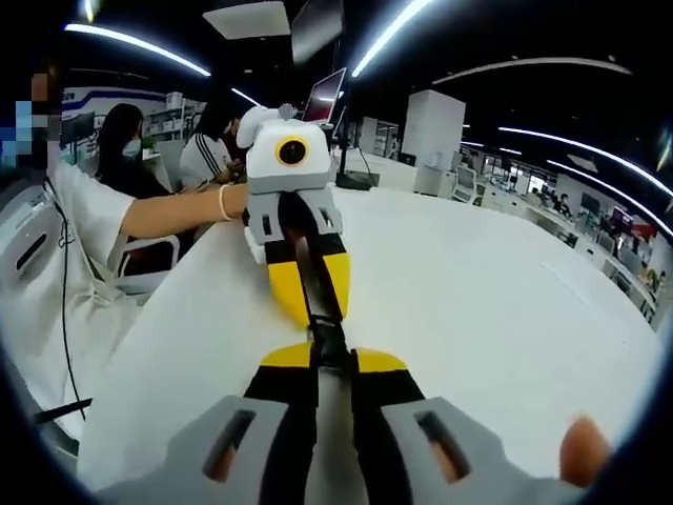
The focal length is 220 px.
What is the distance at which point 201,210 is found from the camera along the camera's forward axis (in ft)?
0.907

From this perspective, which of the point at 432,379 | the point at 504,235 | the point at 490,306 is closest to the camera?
the point at 432,379

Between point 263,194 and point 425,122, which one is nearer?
point 263,194

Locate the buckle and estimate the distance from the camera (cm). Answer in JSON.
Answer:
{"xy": [327, 343], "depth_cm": 13.2}

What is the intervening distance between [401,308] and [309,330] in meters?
0.083

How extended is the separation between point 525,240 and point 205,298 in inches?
28.51

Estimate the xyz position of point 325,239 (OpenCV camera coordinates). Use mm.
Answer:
(-8, -10, 185)

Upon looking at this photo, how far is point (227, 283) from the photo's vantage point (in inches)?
7.12

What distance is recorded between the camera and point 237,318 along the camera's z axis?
0.486 ft

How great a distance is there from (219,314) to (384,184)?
6.962ft

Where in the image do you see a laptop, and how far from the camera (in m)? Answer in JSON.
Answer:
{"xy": [324, 96], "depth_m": 0.749}

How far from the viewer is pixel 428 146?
13.287 feet

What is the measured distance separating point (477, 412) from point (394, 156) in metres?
5.632

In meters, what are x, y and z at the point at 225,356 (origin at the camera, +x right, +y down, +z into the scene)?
(-0.070, 0.067, 0.117)

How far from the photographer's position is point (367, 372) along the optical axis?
3.53 inches

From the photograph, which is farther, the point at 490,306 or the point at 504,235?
the point at 504,235

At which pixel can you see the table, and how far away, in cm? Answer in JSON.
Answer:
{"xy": [494, 284], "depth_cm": 23.7}

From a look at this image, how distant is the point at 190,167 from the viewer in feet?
3.435

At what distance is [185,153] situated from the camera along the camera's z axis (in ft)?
3.337

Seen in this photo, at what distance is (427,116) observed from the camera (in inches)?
148.94
